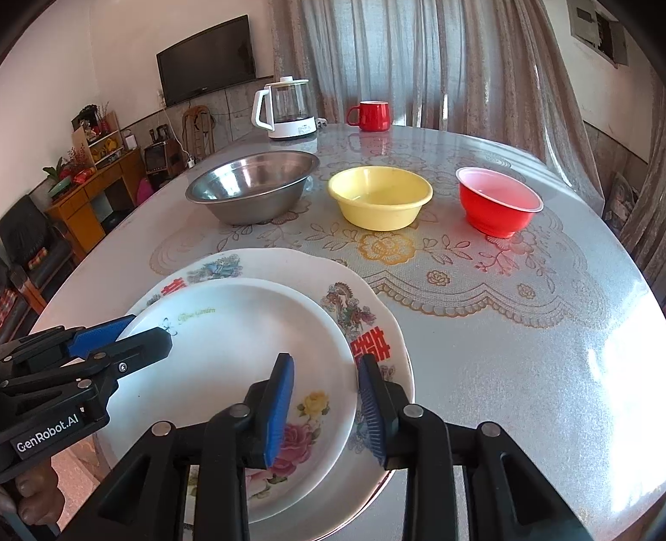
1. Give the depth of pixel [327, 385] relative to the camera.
Approx. 12.3cm.
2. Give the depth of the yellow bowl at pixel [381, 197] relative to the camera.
Approx. 32.5cm.
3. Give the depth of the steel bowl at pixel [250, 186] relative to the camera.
Approx. 36.1cm.
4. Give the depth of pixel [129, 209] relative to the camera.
Approx. 228.9cm.
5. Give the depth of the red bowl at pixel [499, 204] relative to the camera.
Approx. 22.4cm.
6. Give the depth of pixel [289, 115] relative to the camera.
Approx. 60.5cm.
